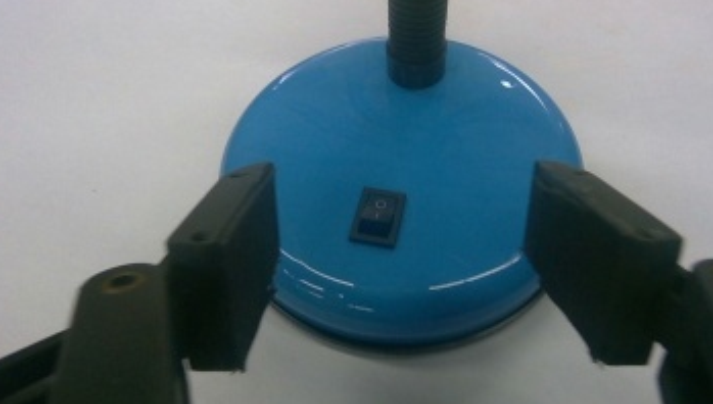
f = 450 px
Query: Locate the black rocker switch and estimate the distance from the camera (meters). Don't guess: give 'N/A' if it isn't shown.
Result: (x=378, y=217), 0.15 meters
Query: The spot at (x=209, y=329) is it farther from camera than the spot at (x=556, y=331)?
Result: nope
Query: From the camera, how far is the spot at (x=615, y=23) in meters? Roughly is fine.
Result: 0.24
